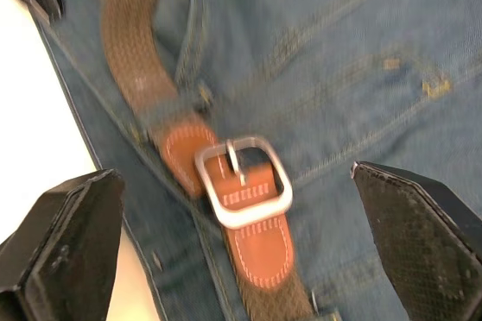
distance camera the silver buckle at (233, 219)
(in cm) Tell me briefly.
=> The silver buckle at (233, 219) lies at roughly 15.8 cm from the camera.
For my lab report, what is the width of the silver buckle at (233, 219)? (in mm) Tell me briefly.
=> For the silver buckle at (233, 219), the width is 42 mm.
